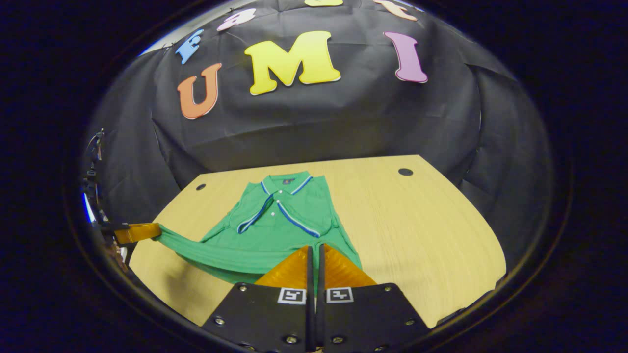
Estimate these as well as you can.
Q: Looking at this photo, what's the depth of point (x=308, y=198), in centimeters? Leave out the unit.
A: 43.9
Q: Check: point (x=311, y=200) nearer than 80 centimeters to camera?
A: Yes
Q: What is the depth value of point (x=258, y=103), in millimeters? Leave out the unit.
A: 537
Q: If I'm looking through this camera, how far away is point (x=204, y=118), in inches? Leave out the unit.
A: 22.3
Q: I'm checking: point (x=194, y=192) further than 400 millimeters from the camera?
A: Yes
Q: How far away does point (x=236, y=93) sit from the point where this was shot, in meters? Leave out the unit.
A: 0.514
